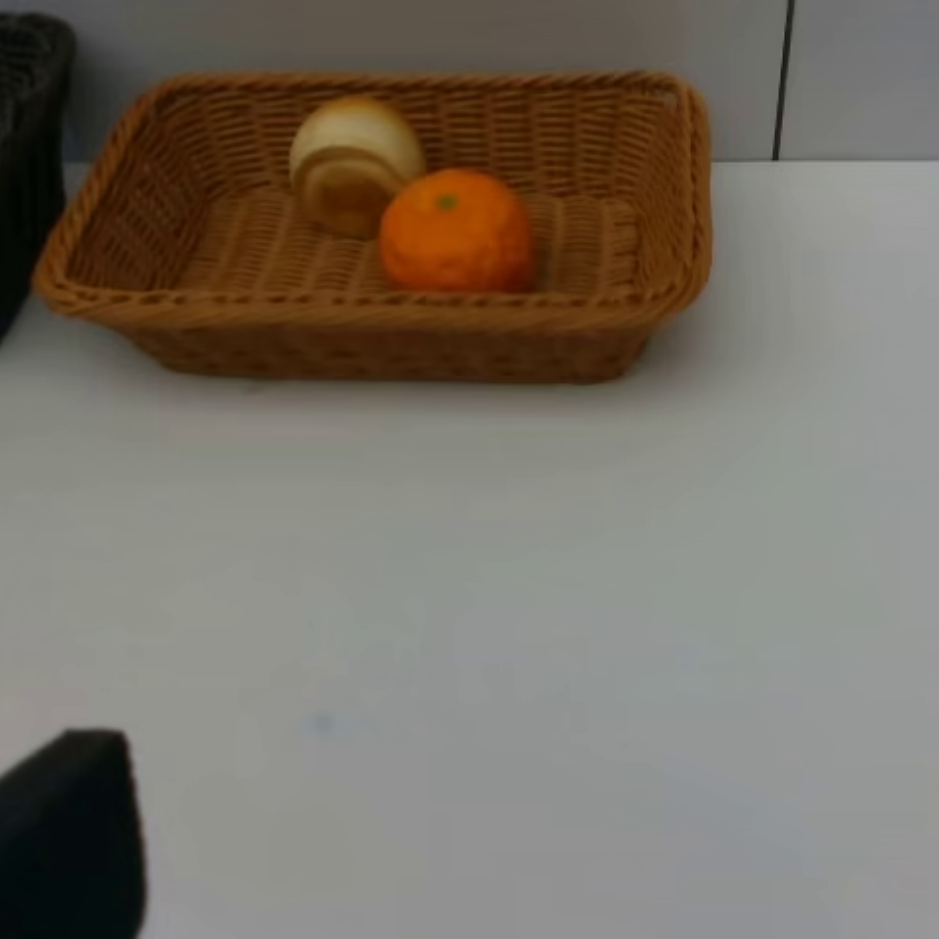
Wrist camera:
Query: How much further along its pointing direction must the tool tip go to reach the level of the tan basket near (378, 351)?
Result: 404mm along the approach axis.
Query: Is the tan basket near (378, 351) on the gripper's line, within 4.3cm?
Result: No.
